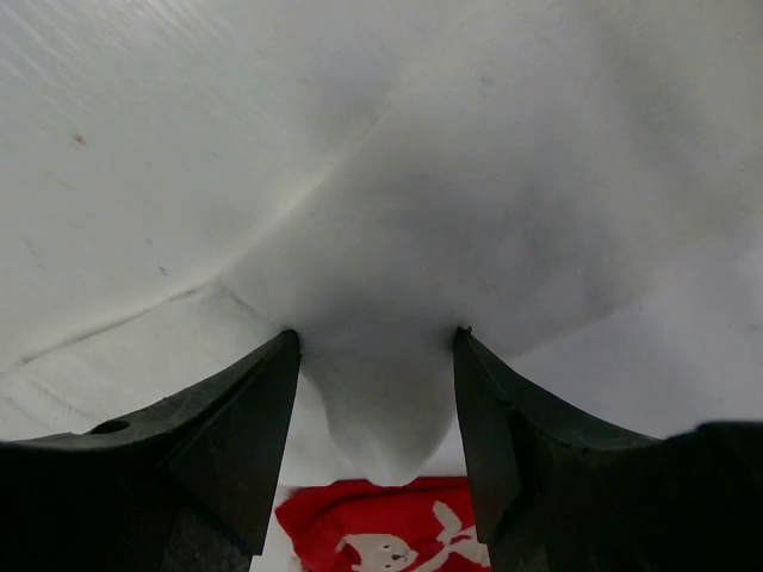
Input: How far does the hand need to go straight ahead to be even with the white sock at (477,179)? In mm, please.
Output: 15 millimeters
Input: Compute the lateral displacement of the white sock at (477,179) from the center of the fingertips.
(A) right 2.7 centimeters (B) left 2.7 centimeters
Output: A
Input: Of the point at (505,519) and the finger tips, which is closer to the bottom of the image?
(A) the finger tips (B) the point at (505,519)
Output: B
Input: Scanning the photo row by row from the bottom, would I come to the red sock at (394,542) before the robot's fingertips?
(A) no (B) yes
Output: B
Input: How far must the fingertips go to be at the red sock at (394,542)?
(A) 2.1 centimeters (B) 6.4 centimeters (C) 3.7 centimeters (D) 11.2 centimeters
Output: D
